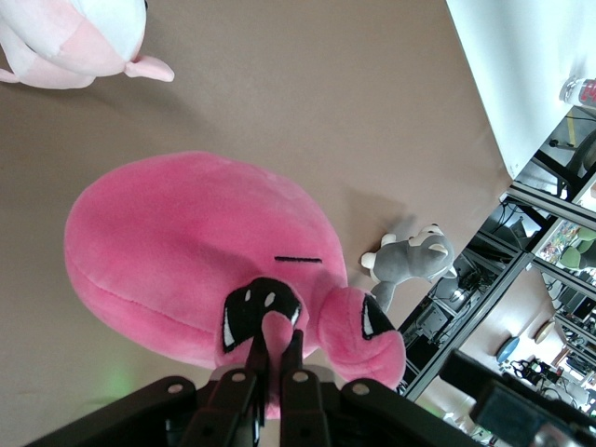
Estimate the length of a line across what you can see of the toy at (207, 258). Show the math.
True span ≈ 19.5 cm
Endpoints: (86, 190), (404, 369)
Span in the image = sqrt((404 - 86)^2 + (369 - 190)^2) = 365 px
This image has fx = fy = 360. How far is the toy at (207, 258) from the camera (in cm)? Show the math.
Depth = focal length * true span / span in the image = 360 * 19.5 / 365 = 19.2 cm
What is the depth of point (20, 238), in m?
0.456
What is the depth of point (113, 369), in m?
0.633
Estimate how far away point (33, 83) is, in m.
0.363
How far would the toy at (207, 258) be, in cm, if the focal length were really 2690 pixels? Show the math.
Depth = focal length * true span / span in the image = 2690 * 19.5 / 365 = 143.7 cm
